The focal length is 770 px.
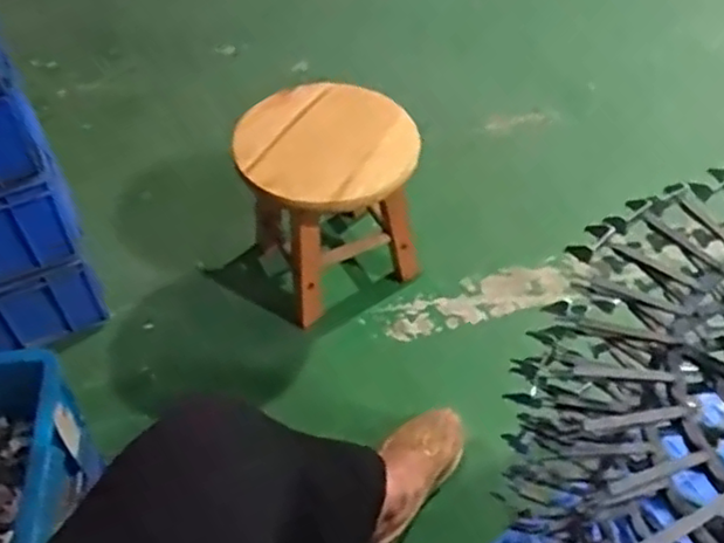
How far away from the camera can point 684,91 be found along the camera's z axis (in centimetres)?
140.0

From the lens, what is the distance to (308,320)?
111.1 cm

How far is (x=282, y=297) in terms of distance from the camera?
1147 mm

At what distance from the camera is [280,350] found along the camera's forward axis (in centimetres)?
113.8

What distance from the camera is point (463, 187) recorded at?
4.759 feet

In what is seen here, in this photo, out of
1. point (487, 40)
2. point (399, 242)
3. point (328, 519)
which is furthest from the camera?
point (487, 40)

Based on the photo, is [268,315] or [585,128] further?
[585,128]

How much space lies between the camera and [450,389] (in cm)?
112.5

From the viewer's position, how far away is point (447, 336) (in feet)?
3.698

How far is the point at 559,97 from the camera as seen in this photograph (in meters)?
1.393

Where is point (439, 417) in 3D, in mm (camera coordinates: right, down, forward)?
(100, 188, 991)

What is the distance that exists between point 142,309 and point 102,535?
63.4 centimetres

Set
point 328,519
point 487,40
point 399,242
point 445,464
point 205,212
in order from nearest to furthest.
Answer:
1. point 328,519
2. point 445,464
3. point 399,242
4. point 487,40
5. point 205,212

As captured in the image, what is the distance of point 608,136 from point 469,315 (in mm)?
536

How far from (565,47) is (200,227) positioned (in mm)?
772

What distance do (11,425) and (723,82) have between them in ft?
4.214

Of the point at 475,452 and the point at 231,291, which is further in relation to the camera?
the point at 231,291

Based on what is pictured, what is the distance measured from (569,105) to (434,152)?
26.4 cm

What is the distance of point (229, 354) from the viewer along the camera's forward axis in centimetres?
114.0

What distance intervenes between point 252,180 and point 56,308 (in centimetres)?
34.0

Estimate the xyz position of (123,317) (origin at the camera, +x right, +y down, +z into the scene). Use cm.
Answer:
(-34.5, 6.7, 113.5)

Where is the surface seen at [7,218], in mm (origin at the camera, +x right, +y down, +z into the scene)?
(-439, -66, 981)

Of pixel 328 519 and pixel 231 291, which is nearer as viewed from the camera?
pixel 328 519
